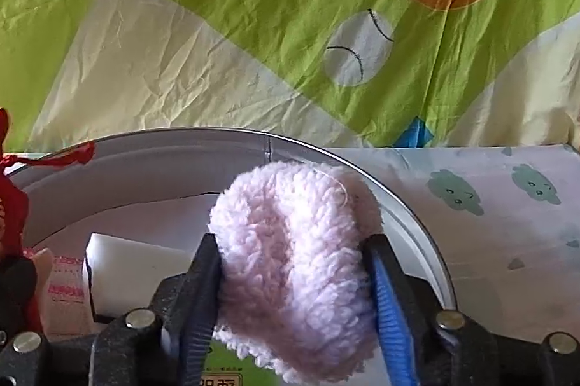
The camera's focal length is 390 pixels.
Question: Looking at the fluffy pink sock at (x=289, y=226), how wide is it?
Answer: Around 4.1 cm across.

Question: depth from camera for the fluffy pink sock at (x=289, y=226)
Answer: 11.8 cm from the camera.

